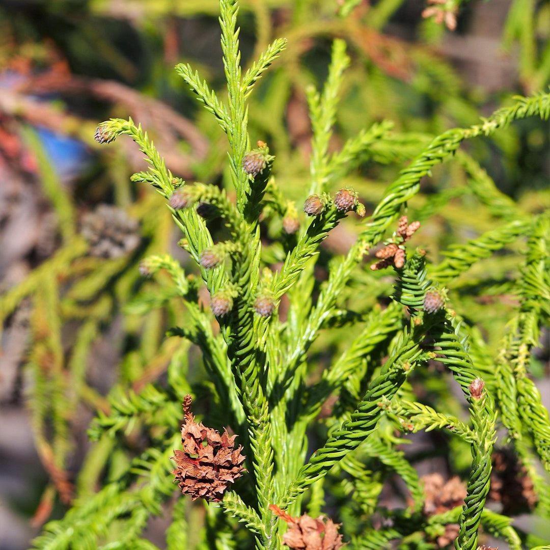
Question: Jaw opening for the dried brown cone at x=205, y=459? (in centimeters) Digits only.
Answer: 1.9

Question: Compute the real length of the dried brown cone at x=205, y=459. (in centimeters) Digits only.
Answer: 2.9

Question: what is distance between the dried brown cone at x=205, y=459 and the immature green cone at x=256, y=159
(in centimeters) Digits only.
Answer: 8.1

